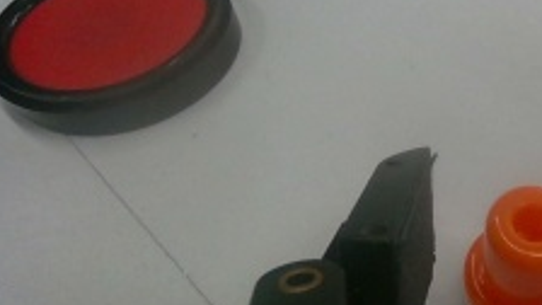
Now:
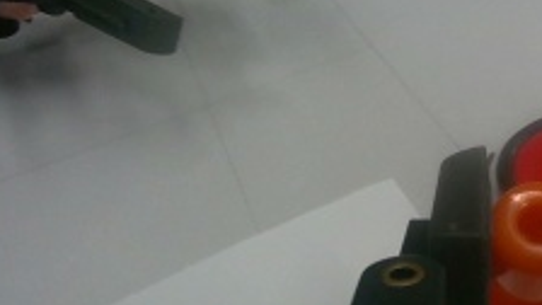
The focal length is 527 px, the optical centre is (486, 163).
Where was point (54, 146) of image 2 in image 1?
out of view
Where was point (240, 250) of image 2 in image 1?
out of view
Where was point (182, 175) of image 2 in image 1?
out of view
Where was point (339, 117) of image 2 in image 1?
out of view
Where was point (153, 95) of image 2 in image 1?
out of view
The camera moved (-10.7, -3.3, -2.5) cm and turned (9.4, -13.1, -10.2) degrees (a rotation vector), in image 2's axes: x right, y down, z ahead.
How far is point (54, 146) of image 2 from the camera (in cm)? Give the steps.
Match in image 1: out of view, so can't triangulate
Depth by eye ≈ 25.0 cm
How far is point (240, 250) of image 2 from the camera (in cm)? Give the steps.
Match in image 1: out of view, so can't triangulate
Depth by eye ≈ 20.4 cm
